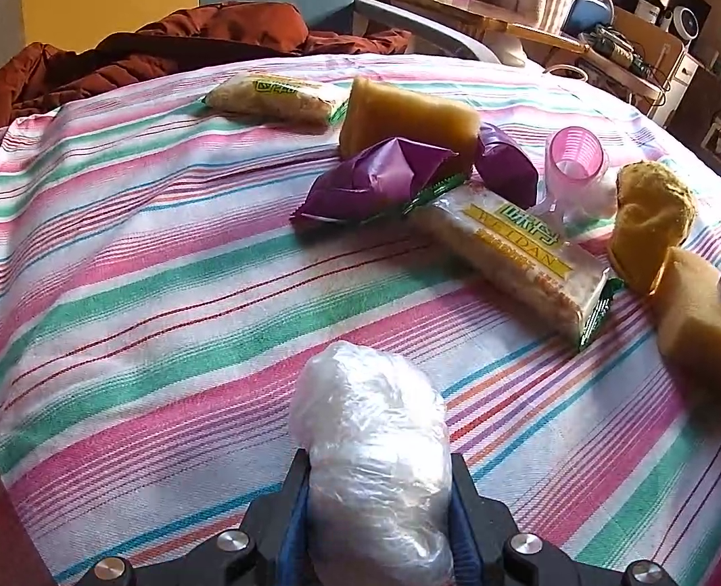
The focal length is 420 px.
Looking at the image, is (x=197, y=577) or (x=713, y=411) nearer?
(x=197, y=577)

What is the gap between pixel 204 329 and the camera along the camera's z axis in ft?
0.490

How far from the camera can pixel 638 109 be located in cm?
164.1

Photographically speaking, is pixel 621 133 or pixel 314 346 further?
pixel 621 133

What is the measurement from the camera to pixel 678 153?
1.561ft

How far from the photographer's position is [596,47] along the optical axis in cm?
132.7

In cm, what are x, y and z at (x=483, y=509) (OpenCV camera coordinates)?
(2.7, 4.8, 8.1)

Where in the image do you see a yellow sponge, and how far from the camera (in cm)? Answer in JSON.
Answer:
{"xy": [706, 321], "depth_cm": 15.0}

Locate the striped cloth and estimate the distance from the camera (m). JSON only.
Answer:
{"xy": [151, 287], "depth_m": 0.160}

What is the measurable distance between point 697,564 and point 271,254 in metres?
0.232

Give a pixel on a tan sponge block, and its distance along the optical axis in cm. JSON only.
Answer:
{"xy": [408, 118], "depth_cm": 21.9}

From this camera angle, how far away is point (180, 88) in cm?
31.6

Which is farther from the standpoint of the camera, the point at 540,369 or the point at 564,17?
the point at 564,17

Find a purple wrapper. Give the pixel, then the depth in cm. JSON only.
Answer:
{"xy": [374, 178], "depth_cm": 17.0}

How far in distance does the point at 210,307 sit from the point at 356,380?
78mm

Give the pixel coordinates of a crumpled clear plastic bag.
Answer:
(370,476)

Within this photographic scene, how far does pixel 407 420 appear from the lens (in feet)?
0.330

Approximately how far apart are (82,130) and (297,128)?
0.566 ft

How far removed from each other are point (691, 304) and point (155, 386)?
0.237m

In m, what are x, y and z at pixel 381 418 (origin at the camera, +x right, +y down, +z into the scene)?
(0.005, 0.031, 0.100)

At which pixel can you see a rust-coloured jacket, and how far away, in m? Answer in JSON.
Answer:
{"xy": [185, 49], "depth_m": 0.413}

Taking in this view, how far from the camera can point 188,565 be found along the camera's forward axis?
6.0 centimetres

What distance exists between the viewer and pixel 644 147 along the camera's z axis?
1.412 feet
